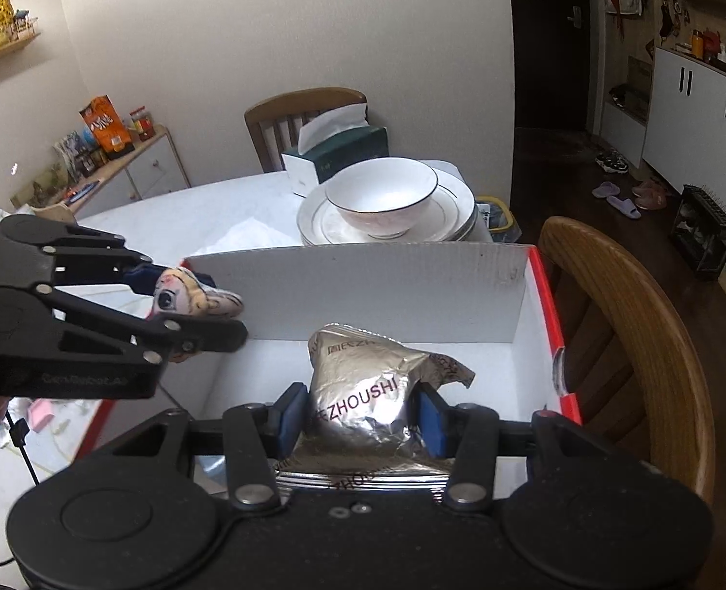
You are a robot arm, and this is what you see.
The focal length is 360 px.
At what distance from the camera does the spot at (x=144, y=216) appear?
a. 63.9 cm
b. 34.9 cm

a.

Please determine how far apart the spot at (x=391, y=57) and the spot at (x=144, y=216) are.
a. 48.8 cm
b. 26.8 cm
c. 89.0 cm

c.

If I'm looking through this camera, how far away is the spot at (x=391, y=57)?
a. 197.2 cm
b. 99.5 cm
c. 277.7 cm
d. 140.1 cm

b.

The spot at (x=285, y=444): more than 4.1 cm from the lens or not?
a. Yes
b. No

a.

